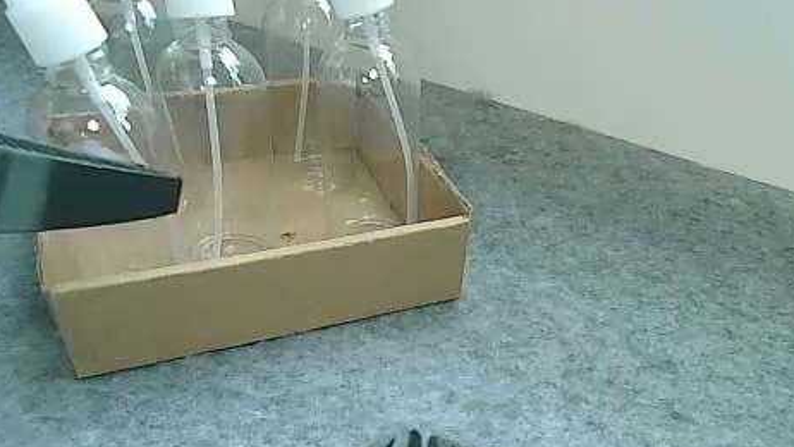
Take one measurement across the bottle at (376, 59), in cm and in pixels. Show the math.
Real size: about 3.5 cm
Endpoints: (322, 61), (411, 58)
Size in the image = sqrt((411 - 322)^2 + (61 - 58)^2) = 89 px
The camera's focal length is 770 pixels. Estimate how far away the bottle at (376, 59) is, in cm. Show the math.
Depth = focal length * real size / size in the image = 770 * 3.5 / 89 = 30.3 cm
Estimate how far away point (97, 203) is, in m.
0.201
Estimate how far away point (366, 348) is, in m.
0.305
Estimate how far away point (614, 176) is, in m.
0.435
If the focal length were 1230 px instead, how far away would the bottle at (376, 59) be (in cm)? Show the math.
Depth = focal length * real size / size in the image = 1230 * 3.5 / 89 = 48.4 cm
